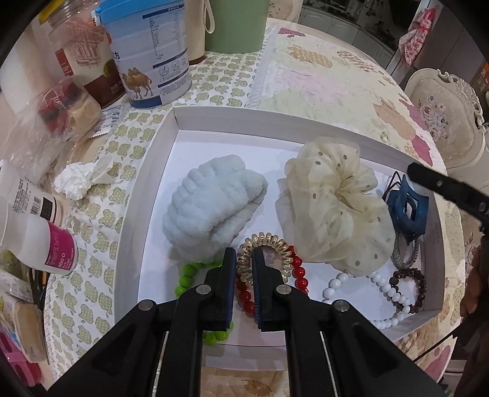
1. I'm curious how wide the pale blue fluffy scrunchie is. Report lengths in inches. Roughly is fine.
2 inches
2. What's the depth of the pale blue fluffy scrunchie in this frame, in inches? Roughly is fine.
5 inches
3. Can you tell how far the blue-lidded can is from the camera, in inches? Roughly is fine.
7 inches
